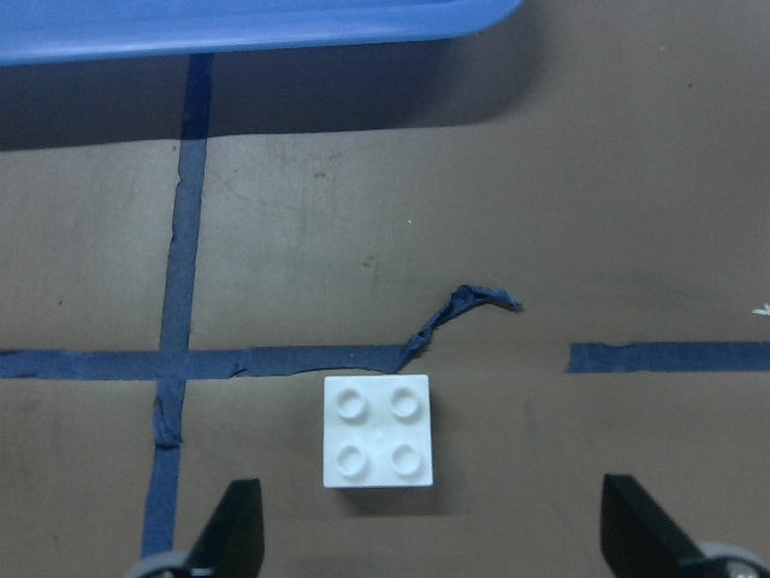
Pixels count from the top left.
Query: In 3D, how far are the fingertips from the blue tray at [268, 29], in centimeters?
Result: My estimate: 15.8 cm.
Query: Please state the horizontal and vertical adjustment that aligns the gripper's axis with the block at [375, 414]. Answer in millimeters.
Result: To center the block at [375, 414] on the tool axis, the gripper moves 16 mm to the left and 21 mm up.
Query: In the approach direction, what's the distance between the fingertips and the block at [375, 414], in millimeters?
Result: Approximately 7 mm.
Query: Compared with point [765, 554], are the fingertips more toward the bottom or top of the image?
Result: The fingertips are nearer the top of the image than point [765, 554].
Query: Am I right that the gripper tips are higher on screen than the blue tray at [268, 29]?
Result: No.
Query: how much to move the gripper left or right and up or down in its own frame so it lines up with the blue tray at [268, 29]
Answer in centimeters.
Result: Shift 5.2 cm to the left and 14.3 cm up.
